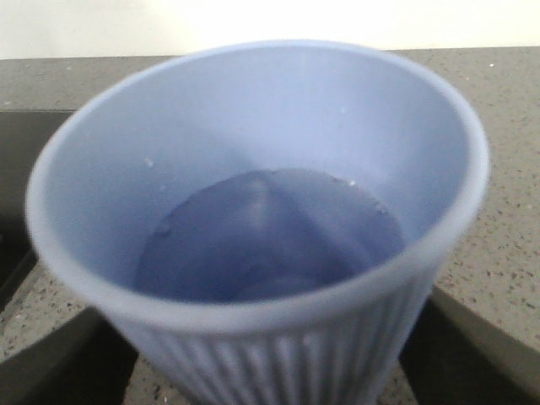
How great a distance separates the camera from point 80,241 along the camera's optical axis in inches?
3.37

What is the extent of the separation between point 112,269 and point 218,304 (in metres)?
0.04

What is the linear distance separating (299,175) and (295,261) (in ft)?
0.09

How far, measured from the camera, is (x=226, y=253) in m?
0.13

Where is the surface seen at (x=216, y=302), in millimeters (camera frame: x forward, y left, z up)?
(130, 18, -34)

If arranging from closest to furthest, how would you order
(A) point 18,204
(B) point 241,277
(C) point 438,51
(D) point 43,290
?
(B) point 241,277, (D) point 43,290, (A) point 18,204, (C) point 438,51

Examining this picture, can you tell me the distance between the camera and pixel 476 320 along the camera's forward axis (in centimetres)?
8.3

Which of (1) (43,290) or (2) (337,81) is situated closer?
(2) (337,81)

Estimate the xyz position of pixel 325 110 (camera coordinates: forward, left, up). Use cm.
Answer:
(11.5, -1.5, 2.3)

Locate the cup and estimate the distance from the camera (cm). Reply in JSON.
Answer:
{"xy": [262, 219], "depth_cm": 13.1}

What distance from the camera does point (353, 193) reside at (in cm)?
12.2

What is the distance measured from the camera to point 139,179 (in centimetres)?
10.6

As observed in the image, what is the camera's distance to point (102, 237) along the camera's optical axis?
0.309 feet

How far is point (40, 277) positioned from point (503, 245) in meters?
0.21

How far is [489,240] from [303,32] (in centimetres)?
23.5

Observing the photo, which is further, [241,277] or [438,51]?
[438,51]

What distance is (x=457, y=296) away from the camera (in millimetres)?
169

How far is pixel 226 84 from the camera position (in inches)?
4.46
